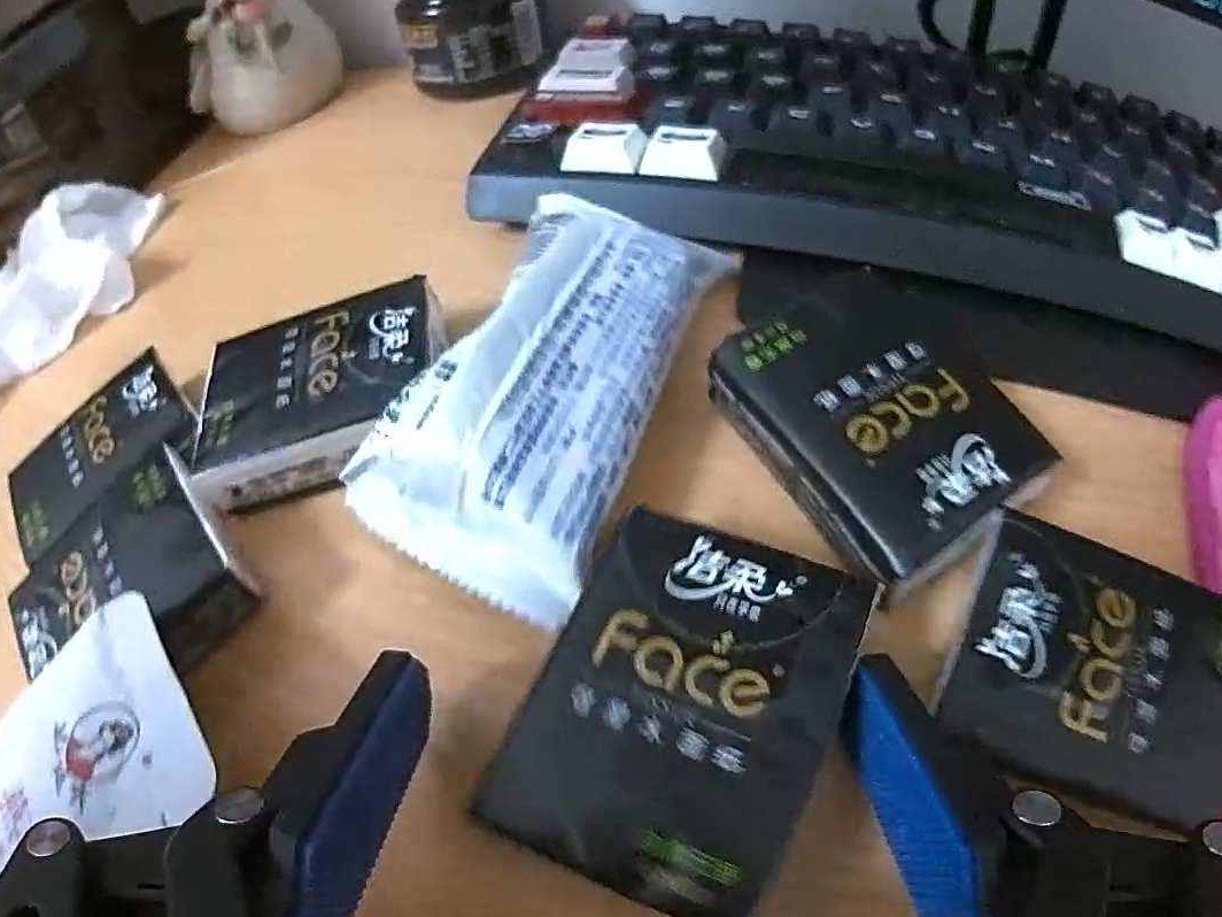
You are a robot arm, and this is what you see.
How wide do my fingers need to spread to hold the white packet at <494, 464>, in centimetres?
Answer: Around 4.3 centimetres.
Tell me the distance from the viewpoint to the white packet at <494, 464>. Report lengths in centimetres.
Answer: Around 13.0 centimetres.
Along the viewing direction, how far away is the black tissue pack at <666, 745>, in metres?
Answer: Around 0.102 metres.
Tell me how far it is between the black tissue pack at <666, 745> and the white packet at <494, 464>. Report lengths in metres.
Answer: Around 0.060 metres.
